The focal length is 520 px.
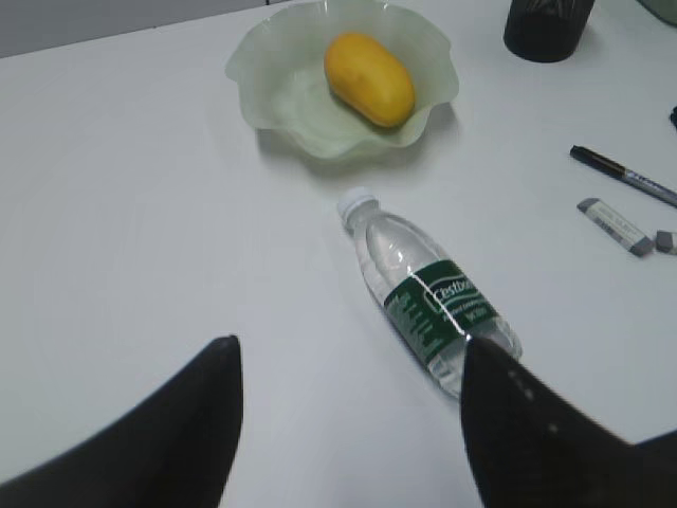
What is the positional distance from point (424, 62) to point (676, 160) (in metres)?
0.24

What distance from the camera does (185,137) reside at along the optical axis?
0.51 meters

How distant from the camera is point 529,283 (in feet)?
1.32

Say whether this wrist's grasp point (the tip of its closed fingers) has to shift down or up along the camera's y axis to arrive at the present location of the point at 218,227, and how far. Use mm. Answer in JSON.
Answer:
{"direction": "up", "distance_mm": 39}

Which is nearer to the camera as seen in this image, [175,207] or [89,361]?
[89,361]

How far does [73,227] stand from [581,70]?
507mm

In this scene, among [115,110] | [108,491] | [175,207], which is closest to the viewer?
[108,491]

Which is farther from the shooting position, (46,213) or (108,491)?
(46,213)

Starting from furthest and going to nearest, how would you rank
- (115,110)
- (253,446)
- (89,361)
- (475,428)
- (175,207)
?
(115,110) > (175,207) > (89,361) > (253,446) > (475,428)

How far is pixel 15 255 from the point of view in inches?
17.21

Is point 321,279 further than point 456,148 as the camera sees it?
No

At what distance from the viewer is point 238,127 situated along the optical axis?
20.05 inches

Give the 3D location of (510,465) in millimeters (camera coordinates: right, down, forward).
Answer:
(29, 39, 89)

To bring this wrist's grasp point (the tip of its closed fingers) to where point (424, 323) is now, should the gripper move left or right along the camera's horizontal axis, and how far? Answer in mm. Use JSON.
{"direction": "right", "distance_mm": 55}

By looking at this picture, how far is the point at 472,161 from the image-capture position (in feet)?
1.55

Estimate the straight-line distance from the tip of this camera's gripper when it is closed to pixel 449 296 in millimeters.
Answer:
237

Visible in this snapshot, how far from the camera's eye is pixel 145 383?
372 mm

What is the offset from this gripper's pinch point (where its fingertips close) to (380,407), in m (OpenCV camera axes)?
(0.026, 0.086, 0.235)

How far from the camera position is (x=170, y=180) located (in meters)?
0.48

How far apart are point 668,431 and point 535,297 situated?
0.12 meters

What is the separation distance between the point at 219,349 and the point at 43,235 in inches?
16.09

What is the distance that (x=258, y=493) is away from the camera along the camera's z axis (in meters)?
0.33

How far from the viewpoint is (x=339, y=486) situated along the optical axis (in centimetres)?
33.1

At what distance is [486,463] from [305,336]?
0.958 ft

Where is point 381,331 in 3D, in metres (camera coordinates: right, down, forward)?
(0.032, 0.072, 0.387)

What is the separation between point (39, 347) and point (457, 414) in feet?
1.01

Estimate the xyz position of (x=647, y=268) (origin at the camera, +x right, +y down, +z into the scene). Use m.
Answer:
(0.239, 0.026, 0.406)
